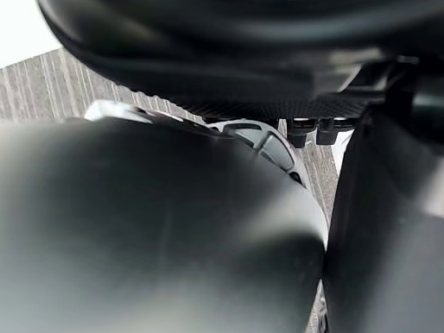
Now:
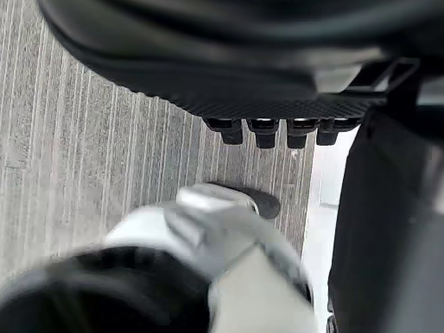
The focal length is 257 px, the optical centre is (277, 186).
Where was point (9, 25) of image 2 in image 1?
[23, 101]
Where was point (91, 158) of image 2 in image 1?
hidden
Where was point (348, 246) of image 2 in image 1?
on the gripper
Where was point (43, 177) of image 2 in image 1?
hidden
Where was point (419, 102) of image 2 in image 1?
on the gripper
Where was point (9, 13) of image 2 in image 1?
[19, 91]
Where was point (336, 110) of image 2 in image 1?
on the gripper
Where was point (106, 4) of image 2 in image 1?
on the gripper
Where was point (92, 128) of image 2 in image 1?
hidden
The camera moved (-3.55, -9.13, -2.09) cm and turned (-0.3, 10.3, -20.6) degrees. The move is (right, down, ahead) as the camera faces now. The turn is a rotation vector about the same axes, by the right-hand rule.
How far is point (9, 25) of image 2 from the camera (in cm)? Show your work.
Match in image 1: (23, 101)
Lens distortion: too large to triangulate
Depth by eye ≈ 52.8 cm
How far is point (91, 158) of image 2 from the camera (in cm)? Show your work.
Match in image 1: hidden, so can't triangulate
Depth by eye ≈ 55.7 cm
